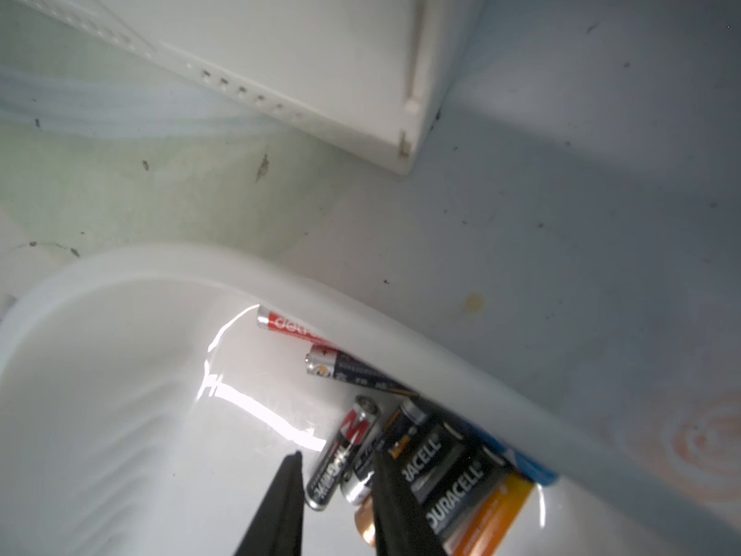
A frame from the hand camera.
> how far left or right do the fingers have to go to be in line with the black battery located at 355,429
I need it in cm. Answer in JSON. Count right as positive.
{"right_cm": 0.9}
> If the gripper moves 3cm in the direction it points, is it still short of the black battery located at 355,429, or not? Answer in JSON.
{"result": false}
